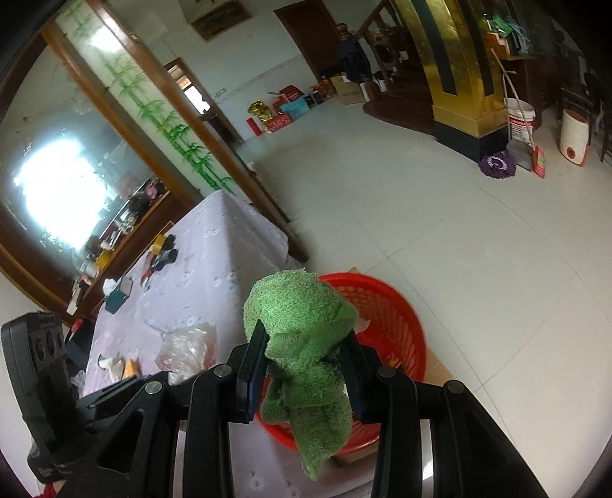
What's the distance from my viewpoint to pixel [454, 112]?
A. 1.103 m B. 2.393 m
A.

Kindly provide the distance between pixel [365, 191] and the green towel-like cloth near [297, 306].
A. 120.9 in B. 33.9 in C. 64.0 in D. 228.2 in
C.

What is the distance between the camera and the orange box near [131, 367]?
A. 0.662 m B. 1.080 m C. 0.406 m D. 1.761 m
C.

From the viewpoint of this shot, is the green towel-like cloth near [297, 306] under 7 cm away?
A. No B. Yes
A.

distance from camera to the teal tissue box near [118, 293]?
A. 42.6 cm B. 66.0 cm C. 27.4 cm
B.

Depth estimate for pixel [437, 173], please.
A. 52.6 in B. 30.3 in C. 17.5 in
A.

